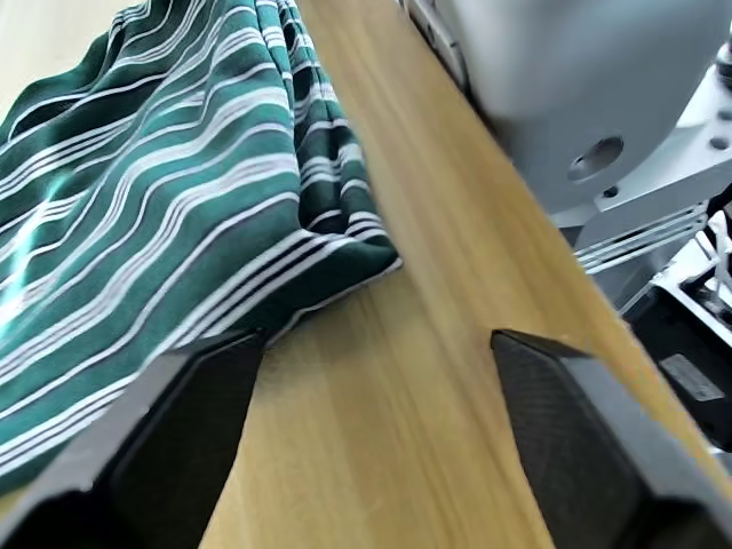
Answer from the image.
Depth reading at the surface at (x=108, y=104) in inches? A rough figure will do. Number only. 7
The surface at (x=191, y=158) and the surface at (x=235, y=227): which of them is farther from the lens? surface at (x=191, y=158)
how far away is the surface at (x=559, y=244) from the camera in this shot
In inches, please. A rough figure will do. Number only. 4
